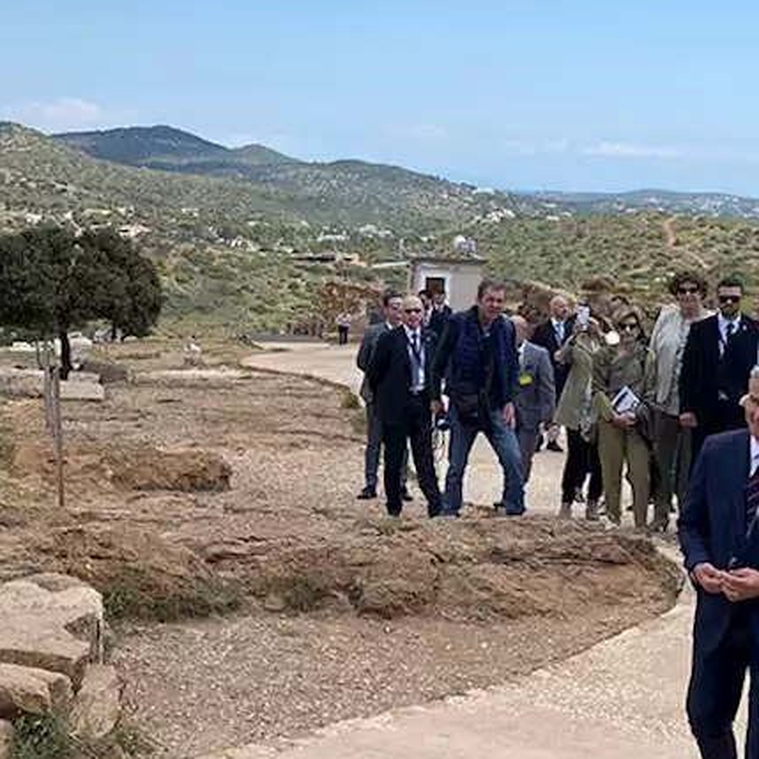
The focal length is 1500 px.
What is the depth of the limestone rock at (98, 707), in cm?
650.2
